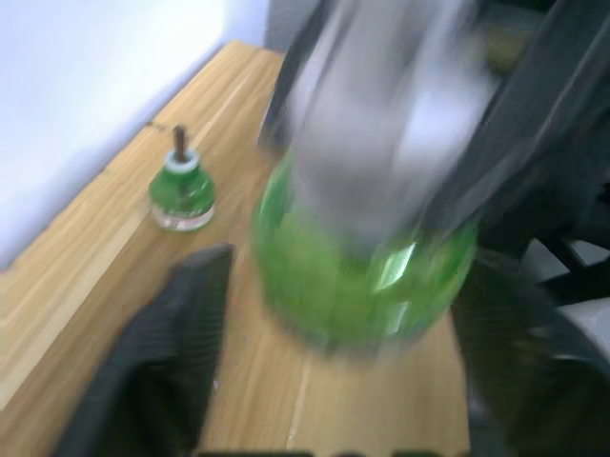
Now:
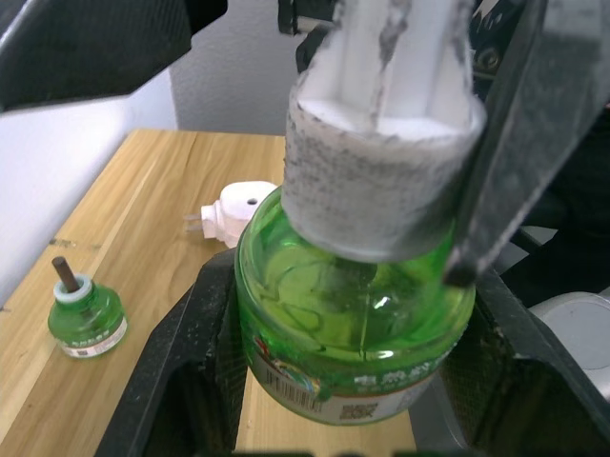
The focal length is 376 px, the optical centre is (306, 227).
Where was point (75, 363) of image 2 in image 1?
[164, 232]
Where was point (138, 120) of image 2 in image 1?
[234, 33]
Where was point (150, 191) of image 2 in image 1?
[242, 101]
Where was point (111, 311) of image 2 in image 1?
[206, 194]
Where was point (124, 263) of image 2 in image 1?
[214, 158]
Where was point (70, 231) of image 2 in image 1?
[166, 118]
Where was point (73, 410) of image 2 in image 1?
[161, 270]
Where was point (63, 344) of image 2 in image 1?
[159, 210]
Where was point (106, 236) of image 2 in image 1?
[198, 131]
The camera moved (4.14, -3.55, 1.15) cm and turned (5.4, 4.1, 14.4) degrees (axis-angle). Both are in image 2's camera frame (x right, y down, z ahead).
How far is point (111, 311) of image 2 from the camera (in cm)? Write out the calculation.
Same point in image 1: (206, 194)
Lens distortion: small
Without the rotation = (206, 194) rotated by (-5.4, -4.1, -14.4) degrees = (176, 259)
Shift in x = 176 - 111 = 65 px
Pixels from centre = 176 - 306 = -130 px
Depth = (focal length × move right - pixels from centre × move ahead) / shift = (376 × 4.14 - (-130) × 1.15) / 65 = (1556.64 - (-149.5)) / 65 = 1706.14 / 65 = 26.2 cm
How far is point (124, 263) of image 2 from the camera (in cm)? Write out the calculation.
Same point in image 1: (214, 158)
Lens distortion: small
Without the rotation = (214, 158) rotated by (-5.4, -4.1, -14.4) degrees = (176, 221)
Shift in x = 176 - 124 = 52 px
Pixels from centre = 176 - 306 = -130 px
Depth = (focal length × move right - pixels from centre × move ahead) / shift = (376 × 4.14 - (-130) × 1.15) / 52 = (1556.64 - (-149.5)) / 52 = 1706.14 / 52 = 32.8 cm
